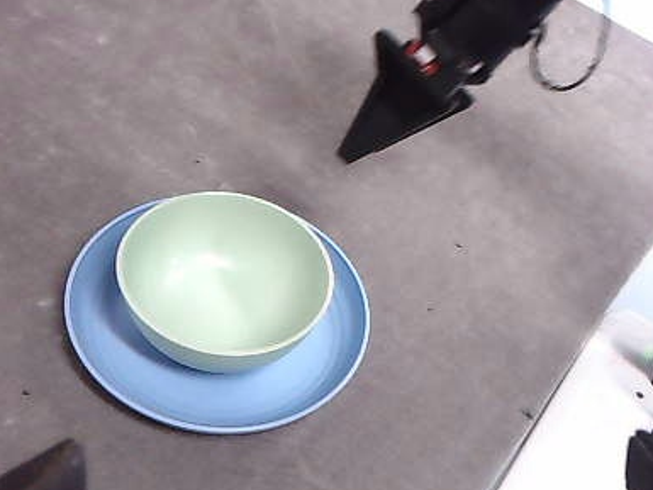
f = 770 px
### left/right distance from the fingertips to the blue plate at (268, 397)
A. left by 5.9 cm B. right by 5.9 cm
A

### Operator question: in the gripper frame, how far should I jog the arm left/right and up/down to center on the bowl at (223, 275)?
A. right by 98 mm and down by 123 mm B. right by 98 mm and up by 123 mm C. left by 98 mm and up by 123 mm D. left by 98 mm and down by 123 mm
D

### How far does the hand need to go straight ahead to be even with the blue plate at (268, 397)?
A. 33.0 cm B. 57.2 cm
A

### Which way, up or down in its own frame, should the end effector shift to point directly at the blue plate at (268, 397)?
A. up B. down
B

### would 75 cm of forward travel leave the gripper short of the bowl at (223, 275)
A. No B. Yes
A

